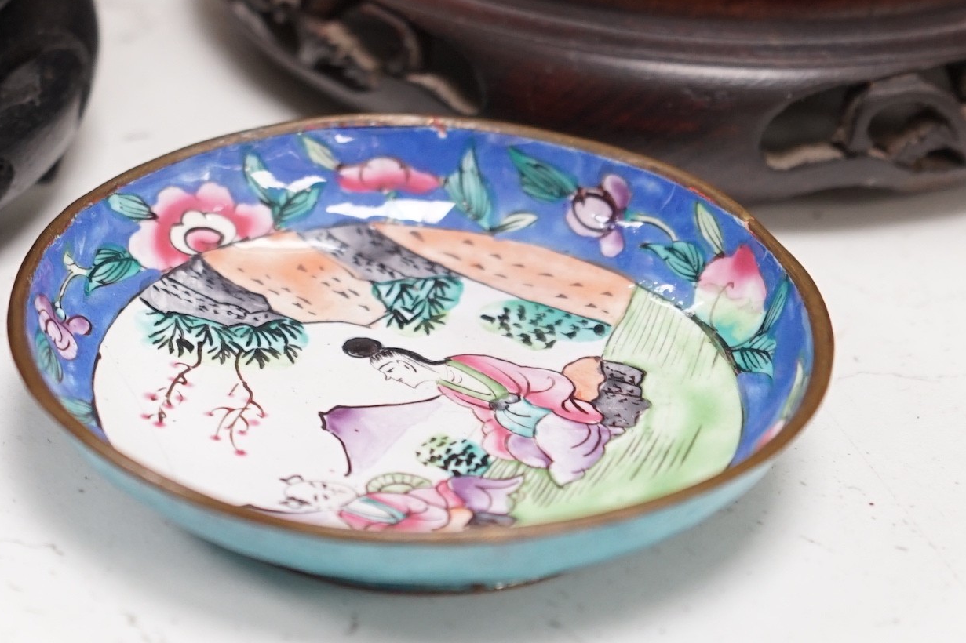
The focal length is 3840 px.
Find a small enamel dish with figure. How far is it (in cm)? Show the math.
Position in the image: (423, 350)
Opposite edges: (11, 326), (826, 366)
Size in pixels = √((826 − 11)² + (366 − 326)²) = 816 px
Physical size ≈ 8.4 cm
Depth = focal length × physical size / size in pixels = 3840 × 8.4 / 816 = 39.5 cm
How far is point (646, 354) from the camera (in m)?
0.397
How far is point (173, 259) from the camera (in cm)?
40.6
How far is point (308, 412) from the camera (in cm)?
39.3
